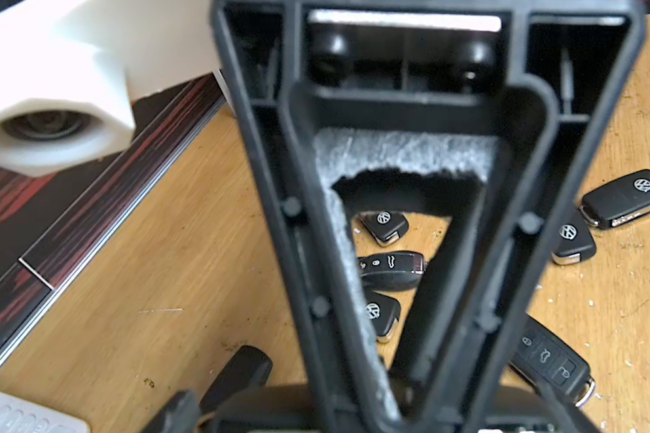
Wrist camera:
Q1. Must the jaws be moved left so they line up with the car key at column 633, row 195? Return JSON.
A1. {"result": false}

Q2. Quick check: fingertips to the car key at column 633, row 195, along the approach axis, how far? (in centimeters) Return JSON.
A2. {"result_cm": 23.8}

